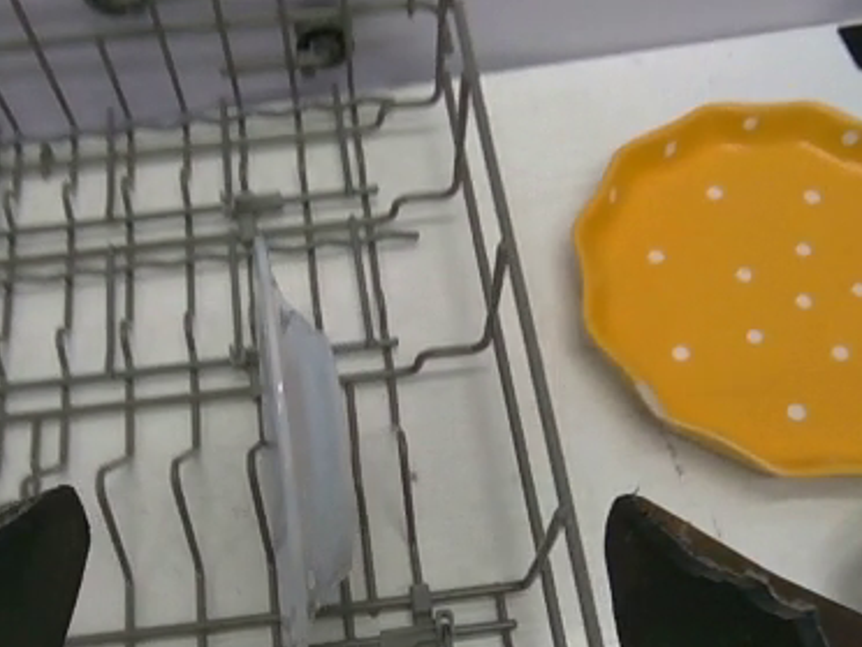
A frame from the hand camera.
**Is the pale blue plate at (288, 451) supposed to come closer to the camera or go farther from the camera to get to the yellow plate at (798, 288)?**
farther

**On the image's horizontal axis, does the pale blue plate at (288, 451) fall left or right of the yellow plate at (798, 288)?**
left

**Measured from the pale blue plate at (288, 451), is the yellow plate at (798, 288) up or down in the camera frame?**
up

